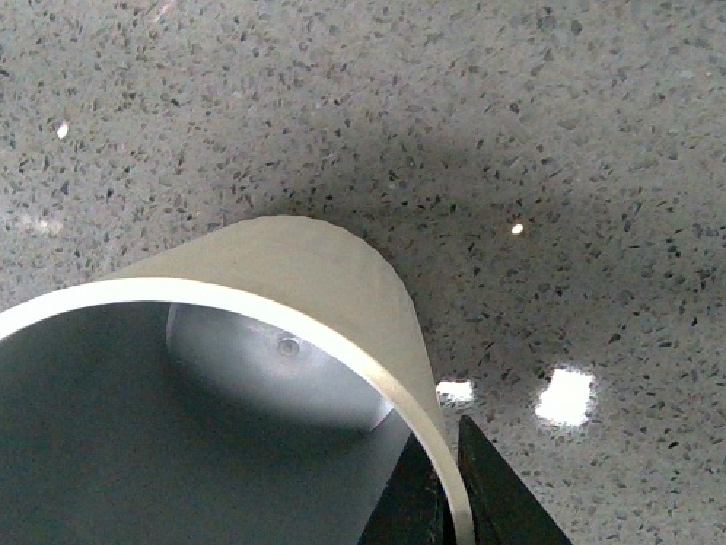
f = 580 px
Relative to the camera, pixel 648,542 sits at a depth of 16 centimetres.
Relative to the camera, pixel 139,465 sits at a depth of 13 centimetres.
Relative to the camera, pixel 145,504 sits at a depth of 12 centimetres.
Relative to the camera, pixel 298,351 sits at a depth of 17 centimetres.
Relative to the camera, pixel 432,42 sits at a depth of 16 centimetres.
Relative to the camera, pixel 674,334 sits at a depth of 16 centimetres.
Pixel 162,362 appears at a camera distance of 16 centimetres.
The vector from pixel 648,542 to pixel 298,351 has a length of 12 centimetres.
